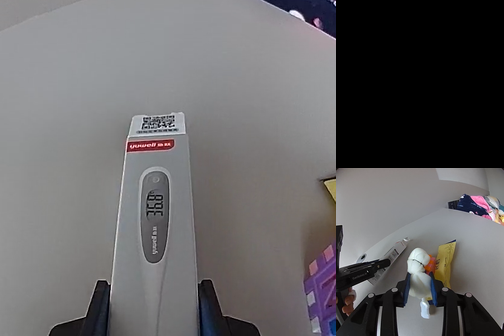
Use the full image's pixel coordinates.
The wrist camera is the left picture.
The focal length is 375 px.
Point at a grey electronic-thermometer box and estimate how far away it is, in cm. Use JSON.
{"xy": [154, 201], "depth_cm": 13.4}
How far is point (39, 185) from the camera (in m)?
0.169
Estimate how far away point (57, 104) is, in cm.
20.6
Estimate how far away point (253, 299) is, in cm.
16.0
